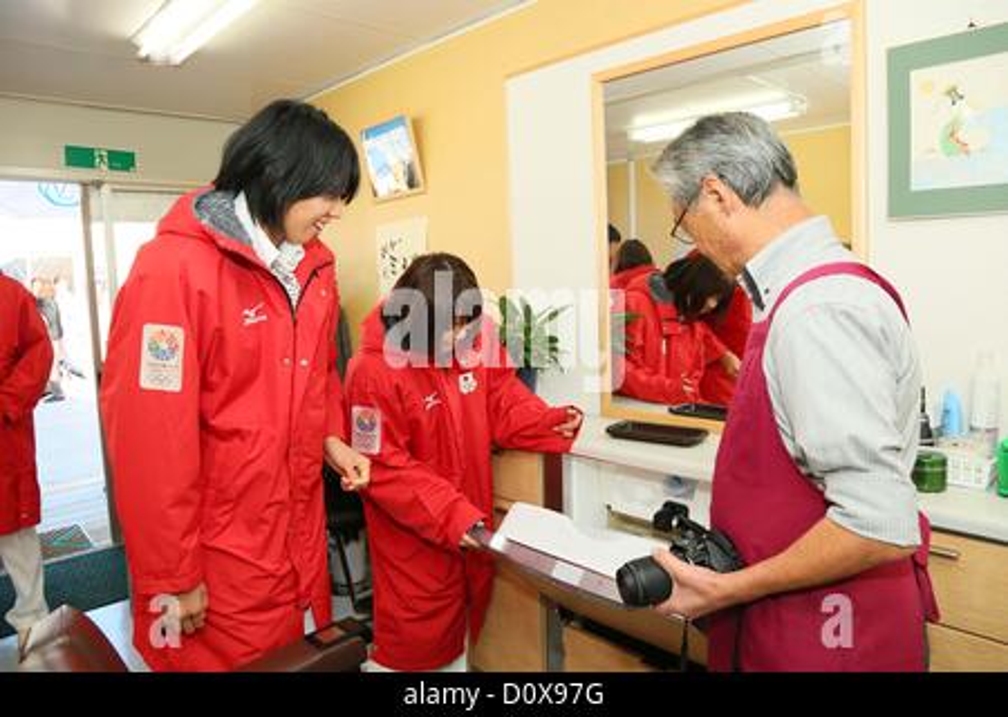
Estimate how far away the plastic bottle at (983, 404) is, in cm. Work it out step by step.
Endpoints: (991, 353), (987, 453)
Actual size ≈ 22.9 cm
Size in the image = sqrt((991 - 987)^2 + (453 - 353)^2) = 100 px
Focal length ≈ 670 px
Distance = focal length * actual size / size in the image = 670 * 22.9 / 100 = 153.4 cm
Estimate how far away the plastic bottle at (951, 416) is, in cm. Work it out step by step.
Endpoints: (951, 388), (951, 438)
Actual size ≈ 11.6 cm
Size in the image = 438 - 388 = 50 px
Distance = focal length * actual size / size in the image = 670 * 11.6 / 50 = 155.4 cm
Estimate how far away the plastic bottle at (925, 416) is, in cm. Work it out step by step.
Endpoints: (923, 386), (923, 446)
Actual size ≈ 14.1 cm
Size in the image = 446 - 386 = 60 px
Distance = focal length * actual size / size in the image = 670 * 14.1 / 60 = 157.4 cm
